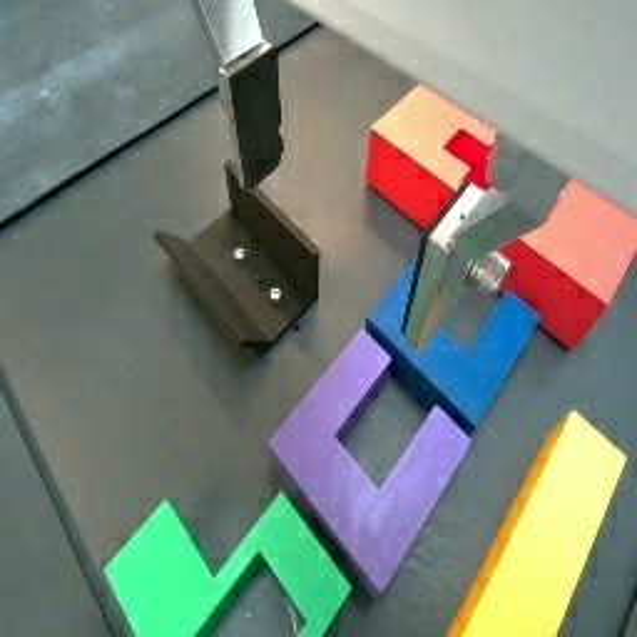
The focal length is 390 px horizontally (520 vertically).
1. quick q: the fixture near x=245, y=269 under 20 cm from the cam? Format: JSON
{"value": false}
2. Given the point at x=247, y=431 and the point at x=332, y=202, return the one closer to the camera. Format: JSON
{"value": "point at x=247, y=431"}
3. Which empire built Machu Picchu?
The Inca Empire
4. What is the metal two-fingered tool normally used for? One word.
Gripping
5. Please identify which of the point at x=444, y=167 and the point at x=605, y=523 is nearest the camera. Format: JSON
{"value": "point at x=605, y=523"}
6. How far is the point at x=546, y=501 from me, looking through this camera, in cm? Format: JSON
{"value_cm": 24.0}
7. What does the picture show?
A robot gripper is positioned above a dark surface with several colourful angular blocks and a black bracket-like holder.
